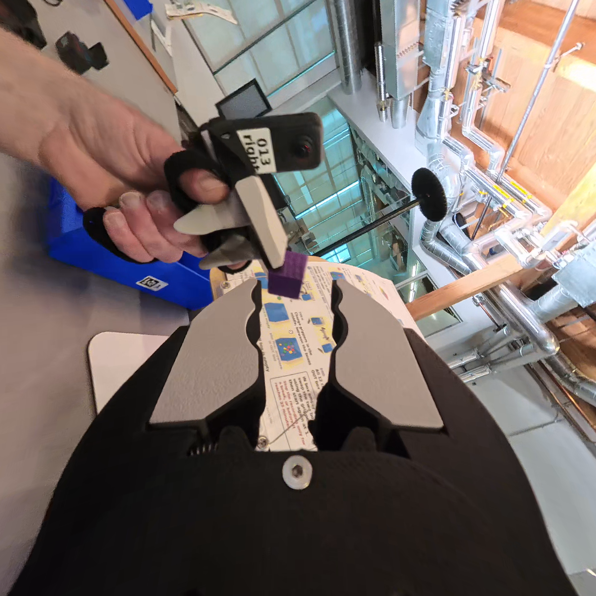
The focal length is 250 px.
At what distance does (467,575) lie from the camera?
0.125 feet

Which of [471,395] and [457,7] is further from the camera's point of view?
[457,7]

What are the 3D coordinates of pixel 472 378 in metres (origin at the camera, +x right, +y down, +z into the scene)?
(2.554, 1.174, 3.658)

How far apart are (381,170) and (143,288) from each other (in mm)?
5213

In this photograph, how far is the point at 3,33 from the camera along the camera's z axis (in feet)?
0.493

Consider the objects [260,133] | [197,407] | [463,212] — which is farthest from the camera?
[463,212]

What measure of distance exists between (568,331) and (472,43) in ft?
10.483

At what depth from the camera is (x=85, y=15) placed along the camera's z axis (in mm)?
873

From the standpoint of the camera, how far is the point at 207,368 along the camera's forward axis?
76 mm

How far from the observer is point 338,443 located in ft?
0.853

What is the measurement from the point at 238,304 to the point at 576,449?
5.078 m

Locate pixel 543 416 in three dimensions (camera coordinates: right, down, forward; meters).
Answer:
(3.340, 1.608, 3.404)

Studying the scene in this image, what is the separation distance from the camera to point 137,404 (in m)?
0.065

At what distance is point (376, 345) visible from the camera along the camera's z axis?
85mm

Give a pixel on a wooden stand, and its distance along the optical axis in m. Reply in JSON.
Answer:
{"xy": [478, 279], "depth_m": 2.510}

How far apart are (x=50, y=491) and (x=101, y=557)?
0.294 m

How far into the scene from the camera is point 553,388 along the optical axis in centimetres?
327.4

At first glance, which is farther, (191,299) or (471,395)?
(191,299)
